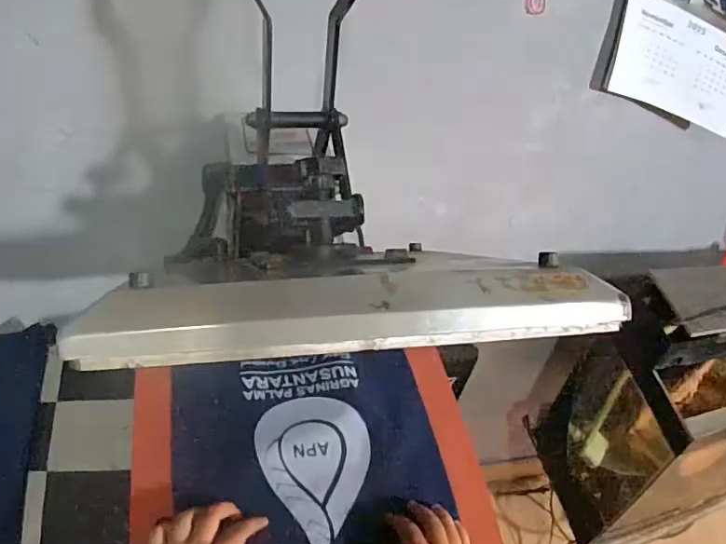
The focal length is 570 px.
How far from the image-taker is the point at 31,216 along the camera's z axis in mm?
759

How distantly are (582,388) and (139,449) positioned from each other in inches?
35.49

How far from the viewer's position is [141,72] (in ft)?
2.297

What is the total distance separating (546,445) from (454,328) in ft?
3.301

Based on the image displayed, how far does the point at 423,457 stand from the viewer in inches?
24.50

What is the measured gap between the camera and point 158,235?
83.1cm

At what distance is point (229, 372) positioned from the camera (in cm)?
66.5

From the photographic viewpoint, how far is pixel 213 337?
12.21 inches

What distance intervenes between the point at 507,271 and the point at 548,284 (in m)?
0.030

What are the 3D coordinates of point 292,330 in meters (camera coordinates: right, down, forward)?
(-0.040, 0.033, 0.321)

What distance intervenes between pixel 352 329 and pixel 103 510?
0.513 meters

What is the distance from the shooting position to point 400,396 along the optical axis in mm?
677

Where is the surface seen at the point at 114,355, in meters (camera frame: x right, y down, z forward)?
(-0.138, 0.045, 0.295)

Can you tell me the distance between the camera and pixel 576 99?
89.3 cm

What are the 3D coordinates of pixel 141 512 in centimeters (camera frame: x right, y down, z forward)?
(-21.7, 24.2, 50.6)

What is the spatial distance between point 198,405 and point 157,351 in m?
0.359

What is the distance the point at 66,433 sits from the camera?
699mm
